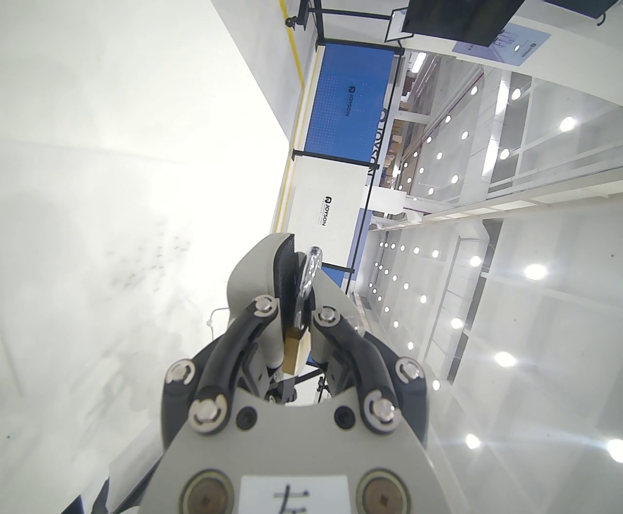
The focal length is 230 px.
Relative to the camera, pixel <415, 338> sits at a depth of six hundred twenty-nine centimetres.
From the lens, pixel <387, 179> is about six hundred eighty-seven centimetres away.
Pixel <145, 240> lies at a distance from pixel <387, 179> of about seven hundred forty-nine centimetres.
Ranking pixel <403, 304> and pixel <509, 225> by depth, the farther comes out as pixel <403, 304>.
A string stretched from pixel <403, 304> to pixel <541, 204> would measure four hundred thirty-six centimetres.
From the camera, pixel <372, 271> is more distant than pixel <145, 240> by seven hundred seventy-nine centimetres.
